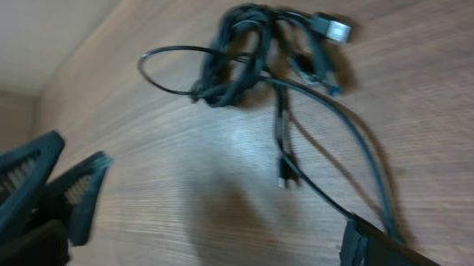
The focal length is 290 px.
If the gripper were to line up with the small connector at column 325, row 26, would it shift left or right?
1) left
2) right
2
Work out whether, in its camera frame, the gripper shifts up or down to point straight at the small connector at column 325, row 26.
1) down
2) up
2
By how much should the gripper move forward to bring its tips level with the small connector at column 325, row 26?
1) 0.257 meters
2) 0.144 meters
2
